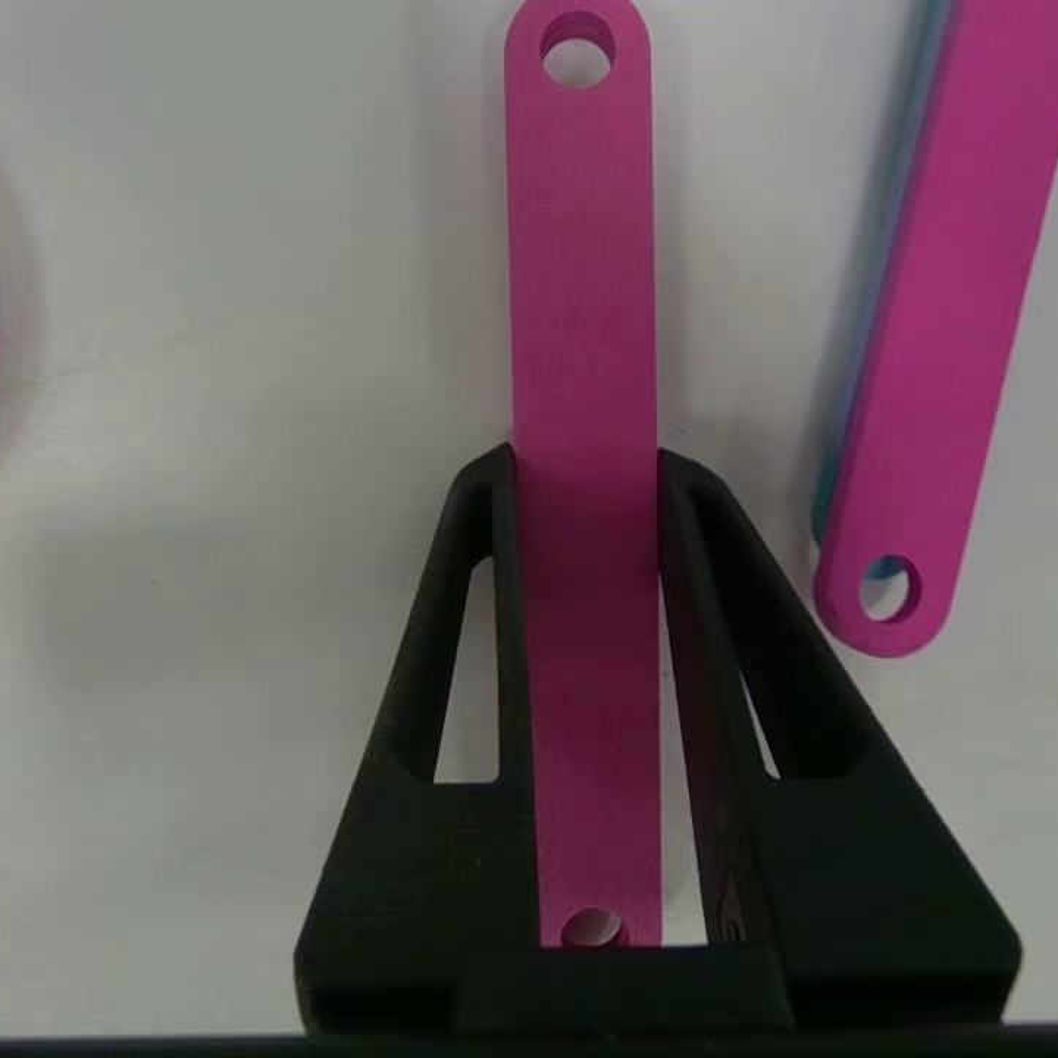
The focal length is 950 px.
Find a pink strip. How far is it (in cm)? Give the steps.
Position in the image: (581, 294)
Edge pixels: (517, 472), (656, 470)
Size in pixels = √((656 - 517)² + (472 - 470)²) = 139 px
True size ≈ 1.6 cm
Depth = focal length × true size / size in pixels = 950 × 1.6 / 139 = 10.9 cm
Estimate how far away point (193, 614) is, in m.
0.12
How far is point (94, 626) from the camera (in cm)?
11.7
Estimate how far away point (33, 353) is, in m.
0.11
